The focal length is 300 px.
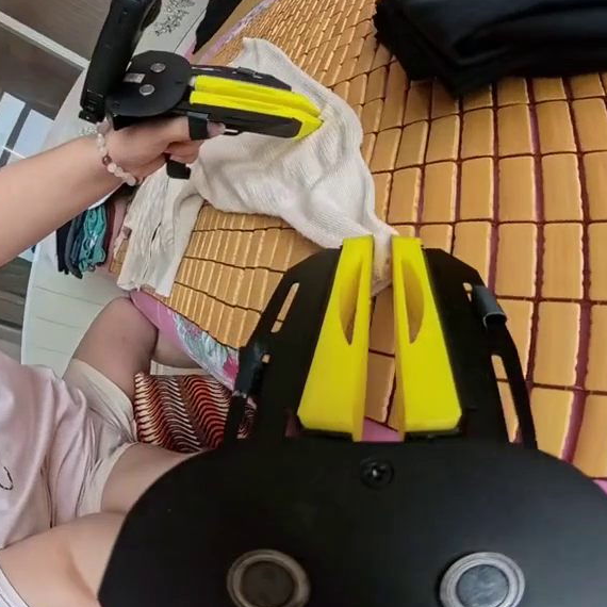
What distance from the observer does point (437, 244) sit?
0.154 m

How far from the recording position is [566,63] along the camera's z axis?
3.27 inches

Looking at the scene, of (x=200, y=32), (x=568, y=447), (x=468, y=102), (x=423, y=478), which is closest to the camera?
(x=423, y=478)

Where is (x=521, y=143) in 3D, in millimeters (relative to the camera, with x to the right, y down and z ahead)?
(120, -87, 119)

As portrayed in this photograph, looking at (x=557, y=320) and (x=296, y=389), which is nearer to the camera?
(x=296, y=389)

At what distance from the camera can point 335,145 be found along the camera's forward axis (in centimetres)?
21.1

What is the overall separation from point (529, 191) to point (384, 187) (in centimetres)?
9.7

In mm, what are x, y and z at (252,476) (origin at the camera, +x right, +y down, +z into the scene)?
(-11, 33, 54)

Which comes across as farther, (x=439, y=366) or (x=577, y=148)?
(x=577, y=148)

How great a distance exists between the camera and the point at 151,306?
0.545 m

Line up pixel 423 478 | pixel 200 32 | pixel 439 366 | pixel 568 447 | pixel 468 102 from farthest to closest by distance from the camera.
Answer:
pixel 200 32
pixel 468 102
pixel 568 447
pixel 439 366
pixel 423 478

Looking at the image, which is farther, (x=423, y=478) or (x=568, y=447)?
(x=568, y=447)

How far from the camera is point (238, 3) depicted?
1.035 metres

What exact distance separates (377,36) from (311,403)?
0.336 m

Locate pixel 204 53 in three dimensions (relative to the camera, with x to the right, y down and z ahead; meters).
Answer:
(-0.521, -1.059, 1.023)

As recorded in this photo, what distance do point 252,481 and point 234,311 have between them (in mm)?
261

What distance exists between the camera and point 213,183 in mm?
338

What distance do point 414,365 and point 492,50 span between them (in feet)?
0.508

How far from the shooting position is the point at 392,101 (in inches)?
7.61

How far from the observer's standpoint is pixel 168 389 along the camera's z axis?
2.041 feet

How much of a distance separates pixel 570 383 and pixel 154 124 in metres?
0.288

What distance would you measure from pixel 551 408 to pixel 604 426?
0.091 feet

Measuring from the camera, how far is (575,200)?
0.098m
